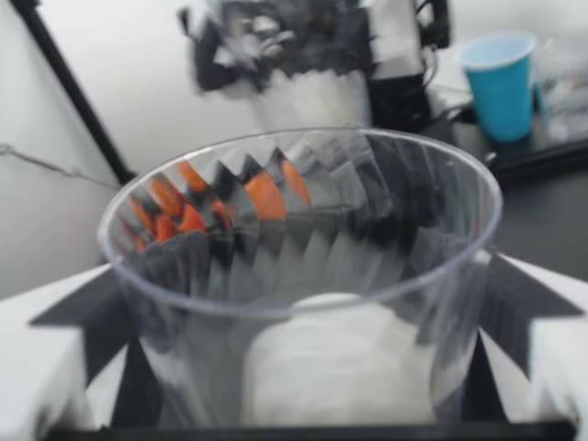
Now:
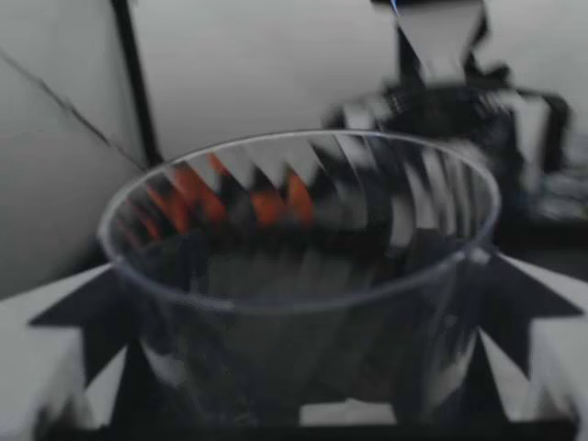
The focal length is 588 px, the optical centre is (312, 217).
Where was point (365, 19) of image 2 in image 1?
out of view
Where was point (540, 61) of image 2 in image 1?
out of view
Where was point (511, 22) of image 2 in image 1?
out of view
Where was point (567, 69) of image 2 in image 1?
out of view
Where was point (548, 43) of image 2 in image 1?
out of view
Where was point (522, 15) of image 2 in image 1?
out of view
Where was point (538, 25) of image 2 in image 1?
out of view
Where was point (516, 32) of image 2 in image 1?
out of view
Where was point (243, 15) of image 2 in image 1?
out of view
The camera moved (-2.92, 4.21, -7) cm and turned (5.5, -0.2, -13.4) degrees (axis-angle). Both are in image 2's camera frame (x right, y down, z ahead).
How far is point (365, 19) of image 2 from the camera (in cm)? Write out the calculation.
In image 1: out of view, so can't triangulate
Depth by eye ≈ 91.9 cm
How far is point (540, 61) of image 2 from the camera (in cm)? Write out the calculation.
In image 1: out of view, so can't triangulate
Depth by eye ≈ 85.8 cm
